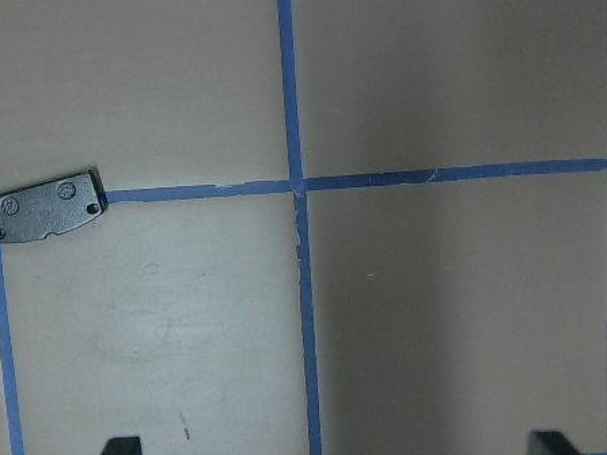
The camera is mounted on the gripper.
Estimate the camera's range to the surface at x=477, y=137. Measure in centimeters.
Approx. 48.2 centimeters.
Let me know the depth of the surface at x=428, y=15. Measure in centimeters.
Approx. 46.9 centimeters.
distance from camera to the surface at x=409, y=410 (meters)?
Approx. 0.510 meters.
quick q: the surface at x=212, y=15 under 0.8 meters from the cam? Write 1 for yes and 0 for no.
1
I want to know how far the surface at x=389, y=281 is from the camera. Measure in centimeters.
Approx. 49.5 centimeters.
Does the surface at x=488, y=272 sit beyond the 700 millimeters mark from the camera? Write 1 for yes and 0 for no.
0
